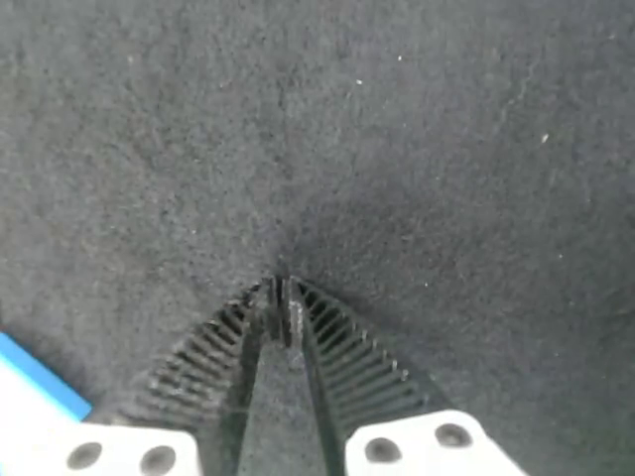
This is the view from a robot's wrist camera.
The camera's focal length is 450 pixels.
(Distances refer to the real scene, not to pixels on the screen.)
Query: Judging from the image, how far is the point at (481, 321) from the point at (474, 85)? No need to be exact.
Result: approx 61 millimeters
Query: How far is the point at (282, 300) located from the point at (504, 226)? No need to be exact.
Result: Looks like 61 millimeters.
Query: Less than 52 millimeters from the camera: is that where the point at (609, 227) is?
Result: No.
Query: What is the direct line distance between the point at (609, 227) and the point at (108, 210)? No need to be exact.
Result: Somewhere around 130 millimeters.
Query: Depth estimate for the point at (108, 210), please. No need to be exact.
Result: It's roughly 120 millimeters from the lens.
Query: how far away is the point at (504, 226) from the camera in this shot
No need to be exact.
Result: About 117 millimeters.
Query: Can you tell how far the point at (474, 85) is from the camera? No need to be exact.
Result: About 111 millimeters from the camera.
